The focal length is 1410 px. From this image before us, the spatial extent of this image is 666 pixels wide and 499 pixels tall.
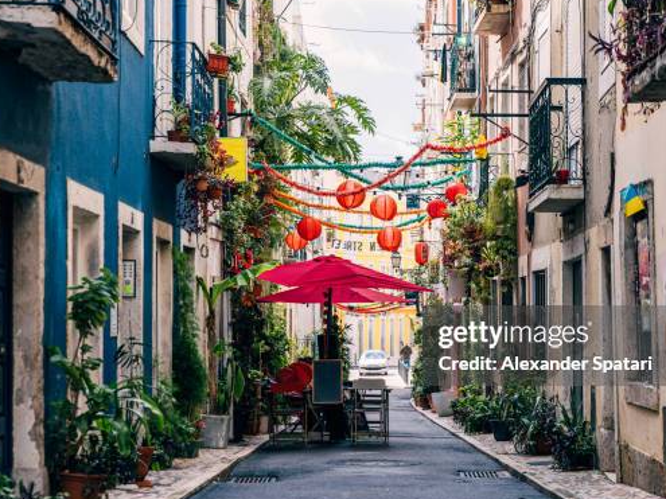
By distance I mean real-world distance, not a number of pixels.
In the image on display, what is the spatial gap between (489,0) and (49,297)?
15.1m

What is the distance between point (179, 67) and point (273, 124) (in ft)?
32.1

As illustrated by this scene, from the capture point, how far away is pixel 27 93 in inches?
456

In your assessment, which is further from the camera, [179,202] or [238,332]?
[238,332]

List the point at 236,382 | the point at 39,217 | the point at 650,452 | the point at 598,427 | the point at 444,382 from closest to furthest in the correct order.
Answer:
the point at 39,217, the point at 650,452, the point at 598,427, the point at 236,382, the point at 444,382

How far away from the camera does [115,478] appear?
12.5 metres

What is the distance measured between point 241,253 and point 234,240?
1.80ft

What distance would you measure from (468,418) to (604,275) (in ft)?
28.9

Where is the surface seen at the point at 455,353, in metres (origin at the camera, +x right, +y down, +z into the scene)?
(3.18, 2.69, 36.61)

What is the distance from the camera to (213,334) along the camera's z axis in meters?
22.0

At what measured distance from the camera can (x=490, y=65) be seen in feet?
99.6

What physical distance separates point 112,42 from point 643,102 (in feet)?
16.6

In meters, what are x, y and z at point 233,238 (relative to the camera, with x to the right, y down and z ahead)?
(-1.78, -0.19, 25.32)

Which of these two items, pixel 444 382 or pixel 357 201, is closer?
pixel 357 201

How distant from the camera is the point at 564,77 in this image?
64.7ft

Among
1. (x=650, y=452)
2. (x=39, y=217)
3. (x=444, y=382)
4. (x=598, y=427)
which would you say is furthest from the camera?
(x=444, y=382)

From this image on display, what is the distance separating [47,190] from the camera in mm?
12295

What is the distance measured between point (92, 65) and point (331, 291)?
11490 millimetres

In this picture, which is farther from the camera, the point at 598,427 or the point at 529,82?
the point at 529,82

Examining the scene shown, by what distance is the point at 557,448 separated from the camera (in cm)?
1726

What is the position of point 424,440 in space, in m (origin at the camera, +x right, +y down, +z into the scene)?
(1.52, 3.17, 23.43)

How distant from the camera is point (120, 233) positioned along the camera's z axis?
1591cm

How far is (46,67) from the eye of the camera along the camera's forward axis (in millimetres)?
11437
